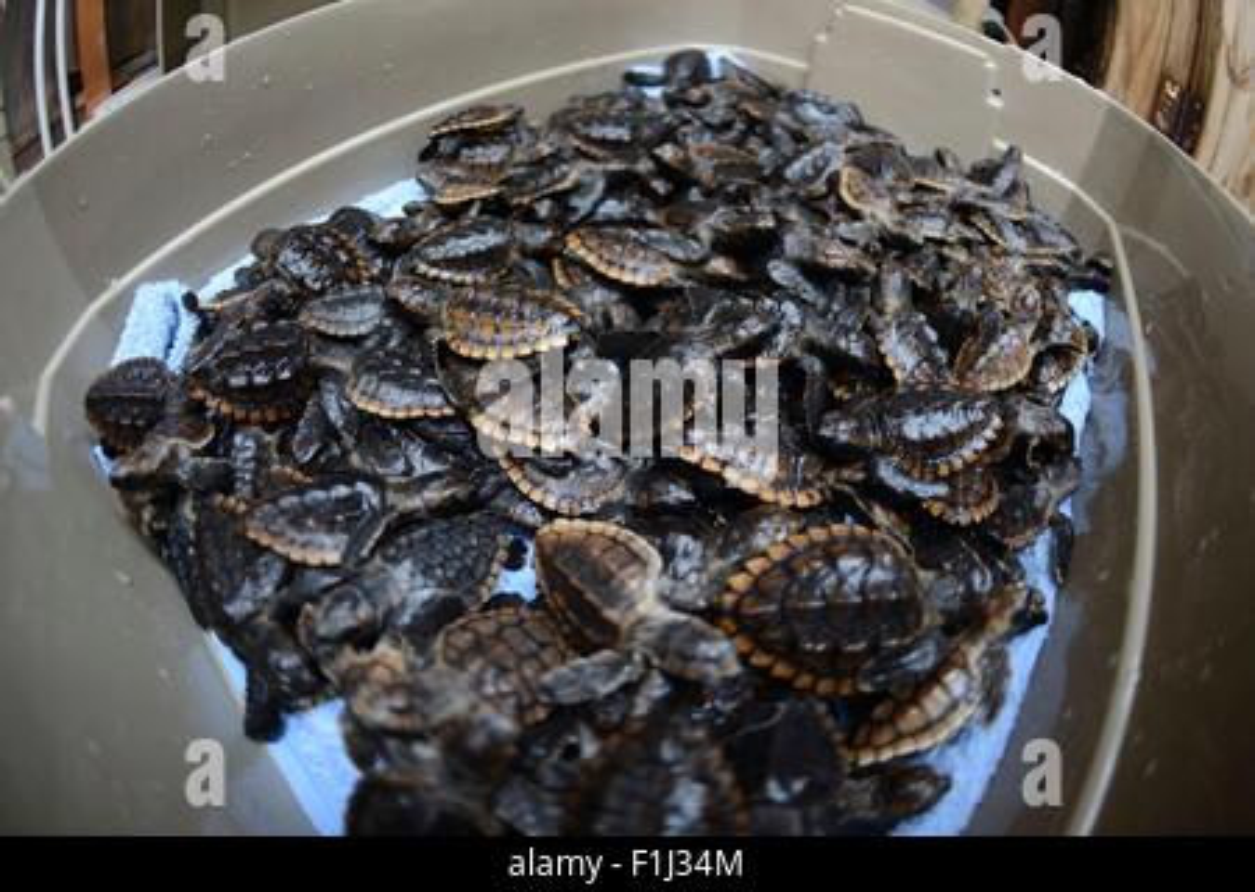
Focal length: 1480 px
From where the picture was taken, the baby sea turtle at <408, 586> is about 33.6 centimeters away.
